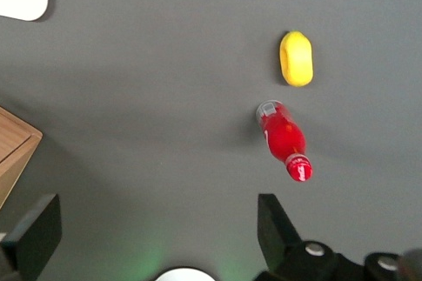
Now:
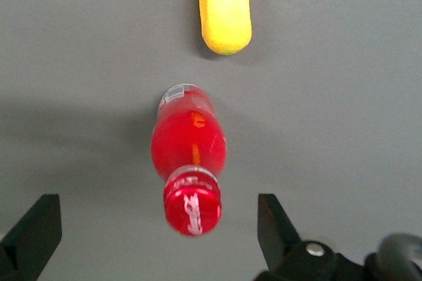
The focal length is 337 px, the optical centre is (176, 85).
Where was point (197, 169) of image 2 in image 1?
[299, 155]
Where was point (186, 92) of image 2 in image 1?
[276, 109]
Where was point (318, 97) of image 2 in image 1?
[351, 103]
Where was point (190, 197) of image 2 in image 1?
[300, 167]
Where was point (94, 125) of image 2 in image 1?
[218, 125]
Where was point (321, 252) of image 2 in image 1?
on the gripper
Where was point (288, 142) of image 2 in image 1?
[333, 130]
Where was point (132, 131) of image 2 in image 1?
[240, 128]
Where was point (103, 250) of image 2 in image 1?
[222, 195]
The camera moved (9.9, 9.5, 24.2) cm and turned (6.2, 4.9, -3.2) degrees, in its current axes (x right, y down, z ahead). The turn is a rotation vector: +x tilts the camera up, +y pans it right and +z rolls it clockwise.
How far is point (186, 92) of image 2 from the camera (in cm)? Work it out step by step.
In image 1: (276, 109)
Lens distortion: small
Without the rotation = (276, 109) rotated by (-6.2, -4.9, 3.2) degrees = (244, 150)
Shift in x = 244 − 186 = 58 px
Pixels from centre = 244 − 176 = 68 px
Depth = (focal length × move right − pixels from centre × move ahead) / shift = (337 × 9.9 − 68 × 24.2) / 58 = (3336.3 − 1645.6) / 58 = 1690.7 / 58 = 29.2 cm
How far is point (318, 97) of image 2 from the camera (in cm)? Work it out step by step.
In image 1: (351, 103)
Lens distortion: small
Without the rotation = (351, 103) rotated by (-6.2, -4.9, 3.2) degrees = (316, 147)
Shift in y = 147 − 97 = 50 px
Pixels from centre = 147 − 85 = 62 px
Depth = (focal length × move down − pixels from centre × move ahead) / shift = (337 × 9.5 − 62 × 24.2) / 50 = (3201.5 − 1500.4) / 50 = 1701.1 / 50 = 34.0 cm
